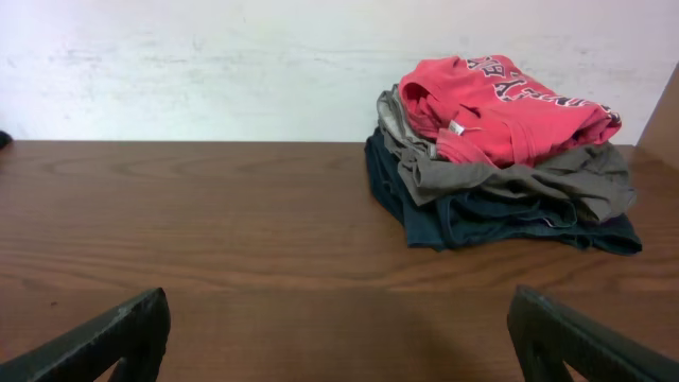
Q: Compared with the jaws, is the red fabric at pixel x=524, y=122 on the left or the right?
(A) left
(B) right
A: (B)
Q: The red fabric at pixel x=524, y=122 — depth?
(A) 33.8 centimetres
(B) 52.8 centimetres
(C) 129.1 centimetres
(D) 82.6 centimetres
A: (A)
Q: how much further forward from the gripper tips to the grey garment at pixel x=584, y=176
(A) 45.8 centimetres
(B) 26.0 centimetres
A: (B)
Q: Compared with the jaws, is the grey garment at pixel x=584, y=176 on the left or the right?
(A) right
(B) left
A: (A)
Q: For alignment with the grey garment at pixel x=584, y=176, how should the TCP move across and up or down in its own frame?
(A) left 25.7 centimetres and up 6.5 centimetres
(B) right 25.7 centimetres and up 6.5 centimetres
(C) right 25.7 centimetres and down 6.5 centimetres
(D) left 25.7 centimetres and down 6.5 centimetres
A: (C)
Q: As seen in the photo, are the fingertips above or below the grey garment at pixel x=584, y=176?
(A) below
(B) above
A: (A)
